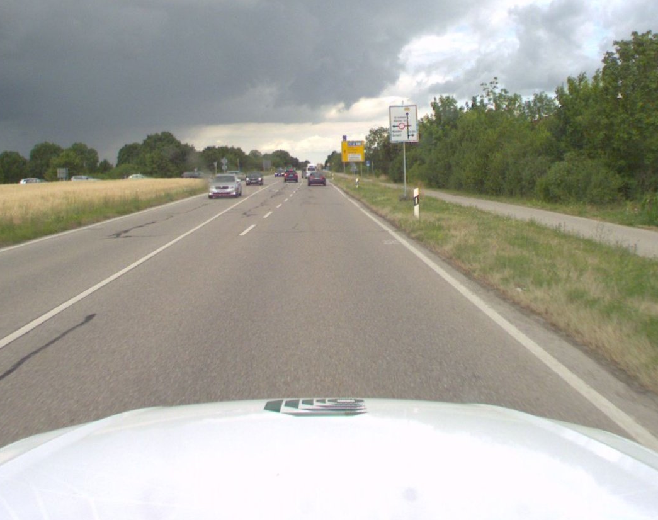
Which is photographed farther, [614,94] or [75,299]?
[614,94]

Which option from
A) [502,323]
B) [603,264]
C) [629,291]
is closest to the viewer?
[502,323]

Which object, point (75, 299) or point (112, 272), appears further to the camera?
point (112, 272)

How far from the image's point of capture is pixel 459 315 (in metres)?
6.45

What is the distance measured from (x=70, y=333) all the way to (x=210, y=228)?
11157 millimetres

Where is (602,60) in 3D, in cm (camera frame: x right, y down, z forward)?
(1093, -792, 2397)

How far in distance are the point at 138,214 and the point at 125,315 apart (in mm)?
18546

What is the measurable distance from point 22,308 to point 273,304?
2906 millimetres

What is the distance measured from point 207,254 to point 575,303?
6.85 metres

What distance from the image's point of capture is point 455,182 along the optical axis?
42831mm

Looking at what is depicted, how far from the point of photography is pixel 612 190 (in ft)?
74.7

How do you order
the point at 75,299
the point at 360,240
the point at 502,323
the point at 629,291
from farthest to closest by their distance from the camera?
the point at 360,240 → the point at 75,299 → the point at 629,291 → the point at 502,323

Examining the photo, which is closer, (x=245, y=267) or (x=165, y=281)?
(x=165, y=281)

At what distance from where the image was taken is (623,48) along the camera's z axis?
22.8 m

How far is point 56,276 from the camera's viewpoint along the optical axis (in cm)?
939

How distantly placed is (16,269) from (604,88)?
2208 centimetres

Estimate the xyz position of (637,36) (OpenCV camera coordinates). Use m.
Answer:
(11.70, -8.39, 22.65)

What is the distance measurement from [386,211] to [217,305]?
48.0 ft

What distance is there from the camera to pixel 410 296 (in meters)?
7.40

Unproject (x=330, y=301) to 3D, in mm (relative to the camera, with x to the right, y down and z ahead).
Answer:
(10, 449, 7209)

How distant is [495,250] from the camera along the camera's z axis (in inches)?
374

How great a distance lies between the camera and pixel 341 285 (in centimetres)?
818

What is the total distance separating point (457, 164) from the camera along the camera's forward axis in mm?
43916
